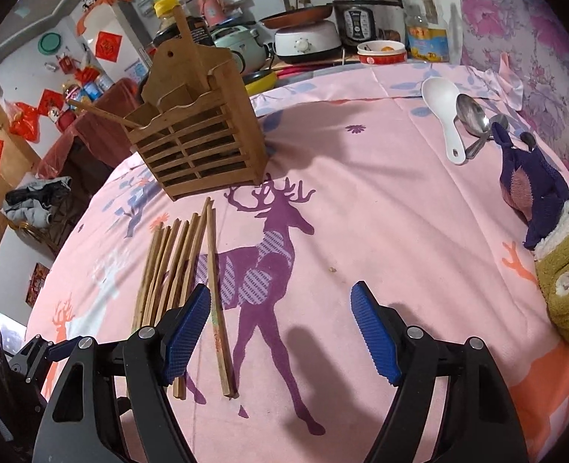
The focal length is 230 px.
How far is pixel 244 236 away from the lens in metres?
0.210

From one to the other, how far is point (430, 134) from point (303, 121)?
0.179 m

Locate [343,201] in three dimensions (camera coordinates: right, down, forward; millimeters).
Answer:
(51, -25, 194)

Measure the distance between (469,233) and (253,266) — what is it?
178 mm

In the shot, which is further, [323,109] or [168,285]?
[323,109]

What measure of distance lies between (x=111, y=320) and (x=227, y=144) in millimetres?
236

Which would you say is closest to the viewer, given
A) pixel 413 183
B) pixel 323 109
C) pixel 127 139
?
pixel 413 183

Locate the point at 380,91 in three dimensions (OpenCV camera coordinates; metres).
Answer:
(0.164, -0.235, 0.315)

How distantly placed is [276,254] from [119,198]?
39.4 cm

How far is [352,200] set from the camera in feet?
0.621

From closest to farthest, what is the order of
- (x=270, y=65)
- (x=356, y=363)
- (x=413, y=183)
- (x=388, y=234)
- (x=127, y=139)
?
(x=356, y=363) < (x=388, y=234) < (x=413, y=183) < (x=270, y=65) < (x=127, y=139)

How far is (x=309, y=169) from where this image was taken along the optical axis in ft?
0.777

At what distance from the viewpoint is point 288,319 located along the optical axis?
0.148 meters

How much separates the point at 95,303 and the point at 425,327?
0.347m

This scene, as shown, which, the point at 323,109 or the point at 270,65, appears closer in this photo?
the point at 323,109

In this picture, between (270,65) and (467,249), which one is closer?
(467,249)

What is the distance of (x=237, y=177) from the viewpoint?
25.6cm

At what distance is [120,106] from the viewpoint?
134.6cm

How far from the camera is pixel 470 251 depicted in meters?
0.129

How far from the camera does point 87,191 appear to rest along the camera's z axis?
166.0 centimetres

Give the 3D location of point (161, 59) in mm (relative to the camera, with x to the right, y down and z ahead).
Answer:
(-150, -210, 193)

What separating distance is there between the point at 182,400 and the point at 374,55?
0.623 metres

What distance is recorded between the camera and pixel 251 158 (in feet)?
0.784
